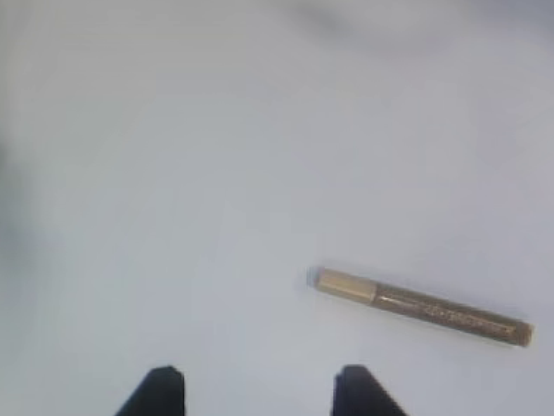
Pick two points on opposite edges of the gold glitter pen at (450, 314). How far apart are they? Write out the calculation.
Physical size ≈ 12.8 cm
Edges: (314, 277), (530, 336)
Size in pixels = sqrt((530 - 314)^2 + (336 - 277)^2) = 224 px
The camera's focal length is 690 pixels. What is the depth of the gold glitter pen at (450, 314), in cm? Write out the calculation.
Distance = focal length * physical size / size in pixels = 690 * 12.8 / 224 = 39.4 cm
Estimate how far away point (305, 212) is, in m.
0.39
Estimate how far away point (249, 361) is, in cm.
38.2
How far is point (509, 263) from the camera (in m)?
0.40
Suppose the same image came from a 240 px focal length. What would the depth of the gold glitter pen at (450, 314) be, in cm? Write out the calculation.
Distance = focal length * physical size / size in pixels = 240 * 12.8 / 224 = 13.7 cm
